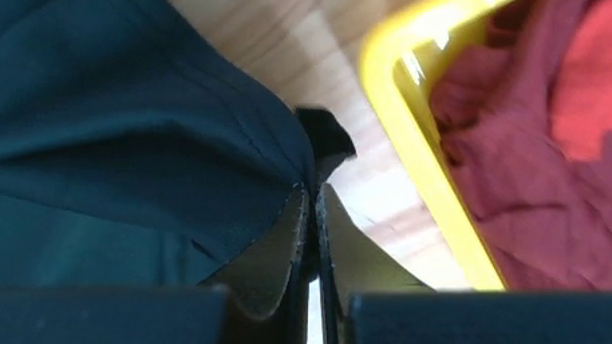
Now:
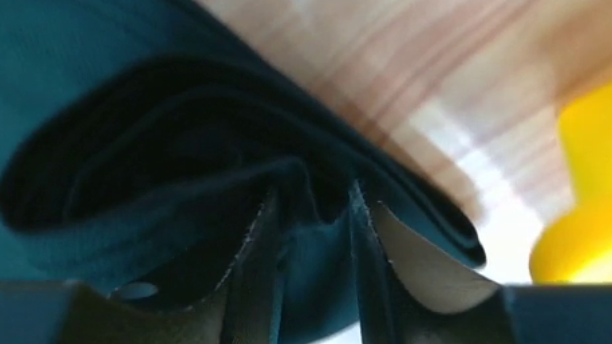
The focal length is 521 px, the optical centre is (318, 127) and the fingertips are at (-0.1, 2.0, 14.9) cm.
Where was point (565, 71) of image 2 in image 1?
[391, 0]
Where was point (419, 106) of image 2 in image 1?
[309, 14]
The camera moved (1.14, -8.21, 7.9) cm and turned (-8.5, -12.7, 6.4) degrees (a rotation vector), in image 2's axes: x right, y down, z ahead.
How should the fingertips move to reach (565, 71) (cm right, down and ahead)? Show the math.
Same point in image 1: (391, 0)
Lens distortion: small
Corrected for the turn = (391, 0) rotated by (8.5, 12.7, -6.4) degrees = (501, -111)
Shift in y = -111 - 71 = -182 px
Pixels from centre = -111 - 127 = -238 px
Depth = (focal length * move down - pixels from centre * move ahead) / shift = (521 * (-8.21) - (-238) * 7.9) / (-182) = (-4277.41 - (-1880.2)) / (-182) = -2397.21 / (-182) = 13.2 cm
Right of the camera = (x - centre x) * depth / focal length = (565 - 318) * 13.2 / 521 = 6.3 cm
Down from the camera = (y - centre y) * depth / focal length = (71 - 127) * 13.2 / 521 = -1.4 cm
Offset = (right, down, depth) - fingertips = (6.3, -1.4, 13.2) - (-0.1, 2.0, 14.9) = (6.4, -3.4, -1.7) cm
Would the fingertips close on that exact spot? no
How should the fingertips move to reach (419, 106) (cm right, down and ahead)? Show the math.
Same point in image 1: (309, 14)
Lens distortion: small
Corrected for the turn = (309, 14) rotated by (8.5, 12.7, -6.4) degrees = (410, -78)
Shift in y = -78 - 106 = -184 px
Pixels from centre = -78 - 127 = -205 px
Depth = (focal length * move down - pixels from centre * move ahead) / shift = (521 * (-8.21) - (-205) * 7.9) / (-184) = (-4277.41 - (-1619.5)) / (-184) = -2657.91 / (-184) = 14.4 cm
Right of the camera = (x - centre x) * depth / focal length = (419 - 318) * 14.4 / 521 = 2.8 cm
Down from the camera = (y - centre y) * depth / focal length = (106 - 127) * 14.4 / 521 = -0.6 cm
Offset = (right, down, depth) - fingertips = (2.8, -0.6, 14.4) - (-0.1, 2.0, 14.9) = (2.9, -2.6, -0.5) cm
Would the fingertips close on that exact spot? no
